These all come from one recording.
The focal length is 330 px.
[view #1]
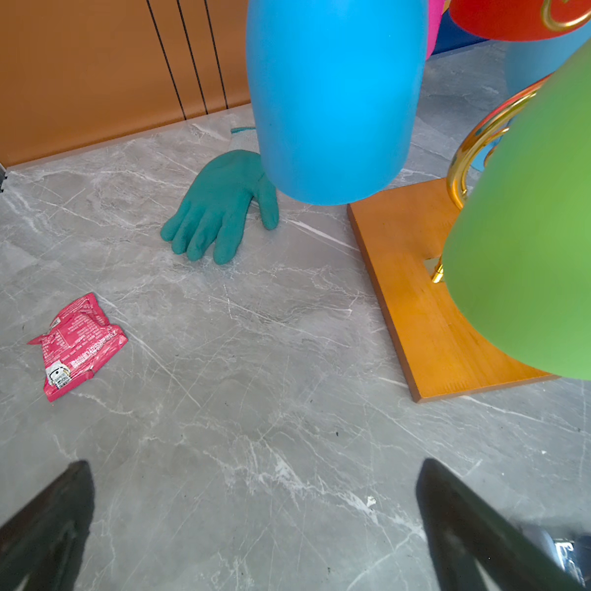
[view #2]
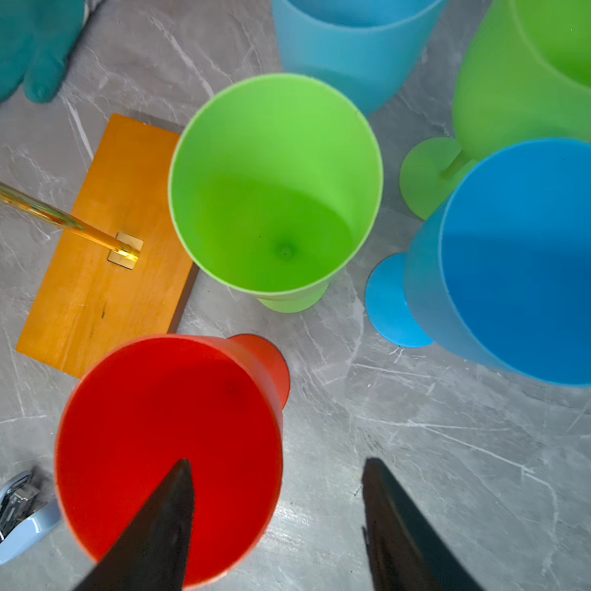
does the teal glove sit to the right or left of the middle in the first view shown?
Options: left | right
left
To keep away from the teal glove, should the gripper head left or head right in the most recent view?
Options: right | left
right
